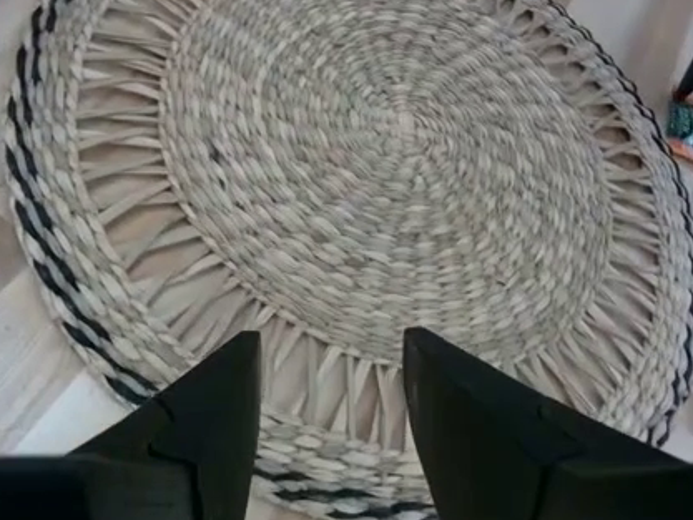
**Question:** Which one's nearer, pixel (157, 432) or pixel (110, 176)? Format: JSON
**Answer:** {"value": "pixel (157, 432)"}

**Question:** Does pixel (600, 298) lie farther from the camera than pixel (103, 113)? Format: JSON
**Answer:** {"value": true}

**Question:** Tell me the distance from the camera to pixel (82, 389). (Unit: inches) Format: JSON
**Answer:** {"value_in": 7.2}

